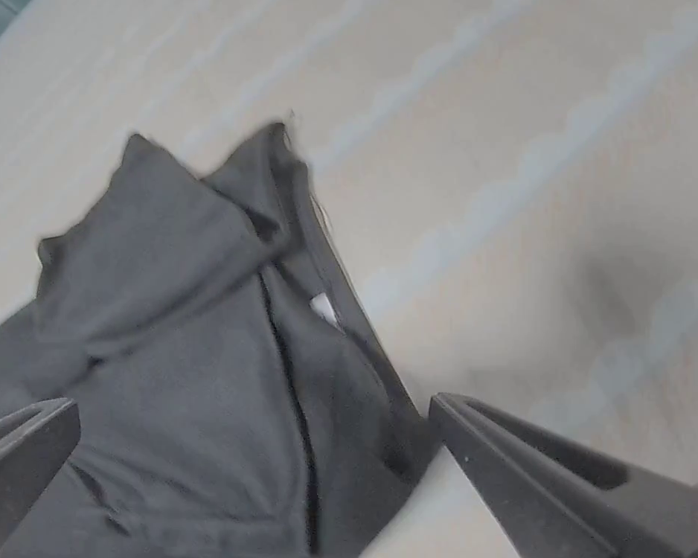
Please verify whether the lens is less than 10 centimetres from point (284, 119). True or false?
false

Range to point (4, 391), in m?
Point (4, 391) sits about 0.215 metres away.

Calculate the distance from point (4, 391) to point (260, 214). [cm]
approx 24.7 centimetres

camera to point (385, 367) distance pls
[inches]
Point (385, 367) sits about 5.9 inches away.

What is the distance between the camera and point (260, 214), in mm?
Around 179 millimetres.

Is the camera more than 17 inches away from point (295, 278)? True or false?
false

